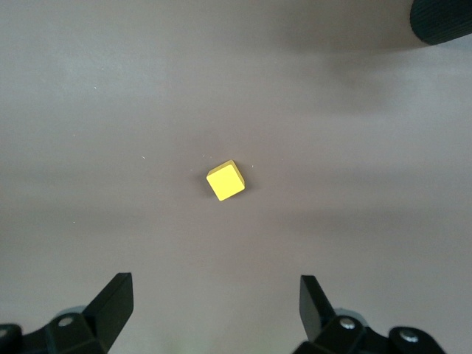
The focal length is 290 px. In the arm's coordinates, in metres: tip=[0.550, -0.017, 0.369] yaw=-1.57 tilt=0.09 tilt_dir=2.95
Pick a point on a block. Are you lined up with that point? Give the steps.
Block: at (225, 180)
Going straight down, the gripper lands at: (232, 175)
Error right in the picture ≈ -0.012 m
Error up in the picture ≈ -0.008 m
Picture right, in the arm's axes = (cos(yaw), sin(yaw)) = (cos(-1.57), sin(-1.57)) = (0.001, -1.000)
Picture up, in the arm's axes = (-sin(yaw), cos(yaw)) = (1.000, 0.001)
Move = error right · picture right + error up · picture up = -0.012 · (0.001, -1.000) + (-0.008) · (1.000, 0.001) = (-0.008, 0.012) m
Target = tip + move = (0.550, -0.017) + (-0.008, 0.012) = (0.542, -0.005) m
Distance to move = √((-0.008)² + 0.012²) = 0.014 m
Lined up (within 0.02 m)? 0.014 < 0.02, so yes
